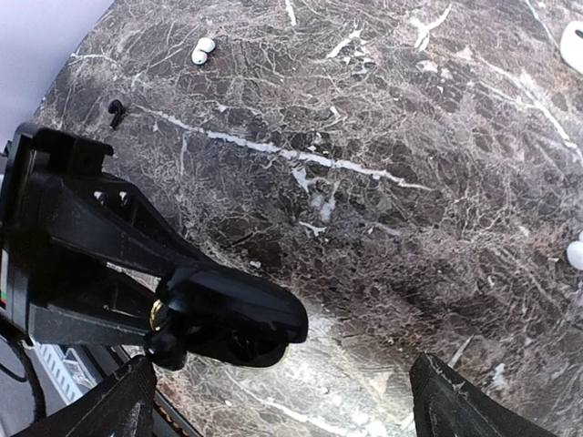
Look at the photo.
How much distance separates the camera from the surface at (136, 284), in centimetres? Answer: 15 centimetres
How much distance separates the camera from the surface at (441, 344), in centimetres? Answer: 16 centimetres
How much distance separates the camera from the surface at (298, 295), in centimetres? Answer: 20 centimetres
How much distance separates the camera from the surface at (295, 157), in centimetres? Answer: 22 centimetres
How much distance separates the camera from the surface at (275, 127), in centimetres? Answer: 23 centimetres
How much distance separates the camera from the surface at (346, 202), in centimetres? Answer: 20 centimetres
